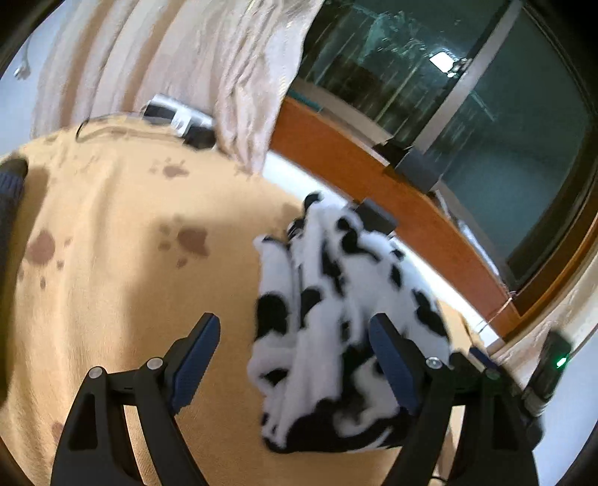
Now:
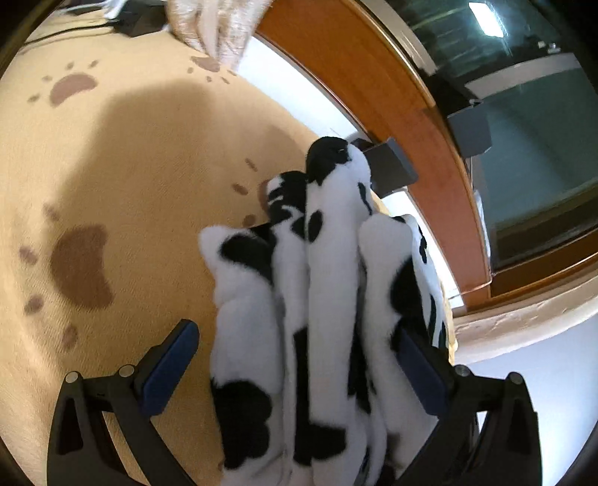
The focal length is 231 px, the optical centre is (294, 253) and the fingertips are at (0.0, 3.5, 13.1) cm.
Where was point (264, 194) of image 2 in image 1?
[286, 231]
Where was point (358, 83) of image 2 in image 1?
[336, 166]
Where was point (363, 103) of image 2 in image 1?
[344, 180]
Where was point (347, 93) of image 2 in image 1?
[332, 175]
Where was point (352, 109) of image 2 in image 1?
[339, 186]
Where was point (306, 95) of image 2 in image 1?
[307, 183]
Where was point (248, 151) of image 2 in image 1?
[275, 215]
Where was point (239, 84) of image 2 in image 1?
[265, 182]
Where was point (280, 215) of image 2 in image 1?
[295, 233]
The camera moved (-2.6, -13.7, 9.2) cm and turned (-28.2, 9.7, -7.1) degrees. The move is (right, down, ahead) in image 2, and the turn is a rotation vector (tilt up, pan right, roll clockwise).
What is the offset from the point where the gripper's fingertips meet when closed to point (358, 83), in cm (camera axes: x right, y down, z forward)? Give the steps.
In image 1: (336, 166)
Lens distortion: too large to triangulate
Depth ~ 21.7 cm
Right of the camera ~ 7.8 cm
Down from the camera ~ -20.8 cm
Offset = (right, down, depth) - fingertips = (7.8, -20.8, 21.7) - (0.0, 3.5, 13.1) = (7.8, -24.3, 8.6) cm
Is that point where the fingertips would close? no
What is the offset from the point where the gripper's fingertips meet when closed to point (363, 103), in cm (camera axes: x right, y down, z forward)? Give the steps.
In image 1: (344, 180)
Lens distortion: too large to triangulate
Depth ~ 24.0 cm
Right of the camera ~ 8.8 cm
Down from the camera ~ -19.2 cm
Offset = (right, down, depth) - fingertips = (8.8, -19.2, 24.0) - (0.0, 3.5, 13.1) = (8.8, -22.7, 10.9) cm
Is that point where the fingertips would close? no
